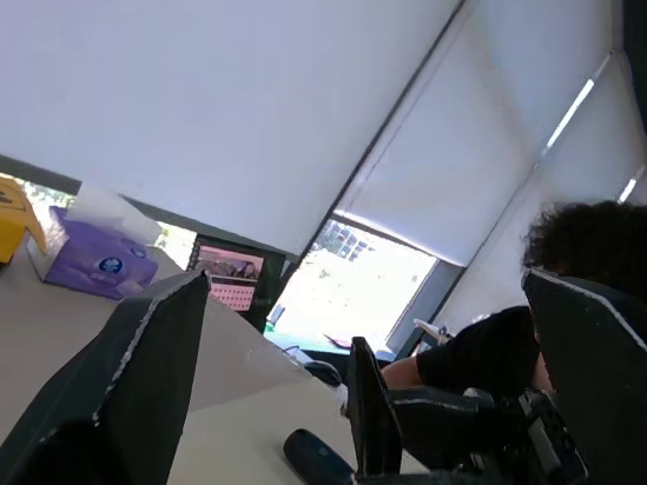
Looking through the camera, the surface at (423, 430) is about 19.0 centimeters away.
As the crow flies, the surface at (527, 254) to the person seen at (615, 270) is 14.2 centimeters.
The surface at (574, 404) sits 8.2 centimeters from the camera.
In this image, the depth of the surface at (119, 392) is roughly 6.2 centimeters.
